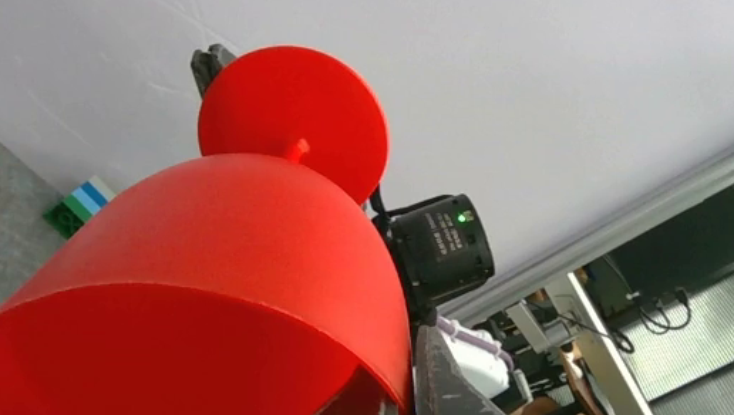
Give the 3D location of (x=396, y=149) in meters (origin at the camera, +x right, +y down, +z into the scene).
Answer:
(0.036, -0.067, 0.735)

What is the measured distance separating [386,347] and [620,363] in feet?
3.234

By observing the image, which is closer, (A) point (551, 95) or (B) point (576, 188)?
(A) point (551, 95)

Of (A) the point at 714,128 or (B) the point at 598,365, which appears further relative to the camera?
(B) the point at 598,365

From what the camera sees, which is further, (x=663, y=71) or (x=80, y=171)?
(x=80, y=171)

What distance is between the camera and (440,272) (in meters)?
0.361

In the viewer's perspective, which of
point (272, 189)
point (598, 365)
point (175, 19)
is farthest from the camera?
point (598, 365)

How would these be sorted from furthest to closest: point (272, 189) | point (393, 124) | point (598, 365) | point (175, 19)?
point (598, 365), point (393, 124), point (175, 19), point (272, 189)

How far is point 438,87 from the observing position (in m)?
0.697

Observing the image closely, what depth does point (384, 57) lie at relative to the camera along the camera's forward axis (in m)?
0.680

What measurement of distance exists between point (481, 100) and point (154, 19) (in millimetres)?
354

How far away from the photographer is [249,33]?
667mm

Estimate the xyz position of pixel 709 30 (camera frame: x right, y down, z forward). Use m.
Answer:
(0.379, -0.196, 0.663)

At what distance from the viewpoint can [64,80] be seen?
27.25 inches

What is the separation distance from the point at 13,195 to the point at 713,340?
13.741 feet

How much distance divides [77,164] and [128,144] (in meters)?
0.067

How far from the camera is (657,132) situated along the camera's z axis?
724 millimetres

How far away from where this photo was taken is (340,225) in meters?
0.131

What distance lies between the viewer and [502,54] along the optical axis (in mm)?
679

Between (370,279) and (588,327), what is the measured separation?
954 mm

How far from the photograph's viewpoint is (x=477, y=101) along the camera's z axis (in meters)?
0.705

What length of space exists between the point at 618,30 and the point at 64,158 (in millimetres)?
635

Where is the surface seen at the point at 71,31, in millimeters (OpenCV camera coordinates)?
(-297, -176, 666)
